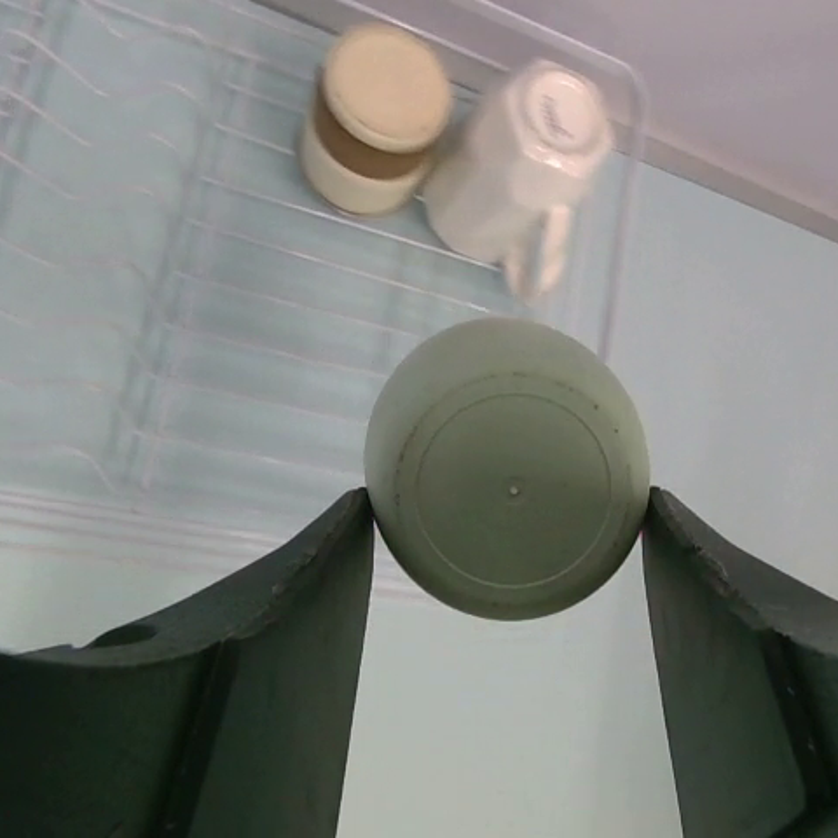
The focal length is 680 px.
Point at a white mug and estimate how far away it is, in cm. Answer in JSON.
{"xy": [503, 192], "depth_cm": 36.3}
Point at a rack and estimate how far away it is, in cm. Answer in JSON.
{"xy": [182, 336], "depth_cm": 38.7}
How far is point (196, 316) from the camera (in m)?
0.39
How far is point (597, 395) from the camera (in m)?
0.13
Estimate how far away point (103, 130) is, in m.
0.38
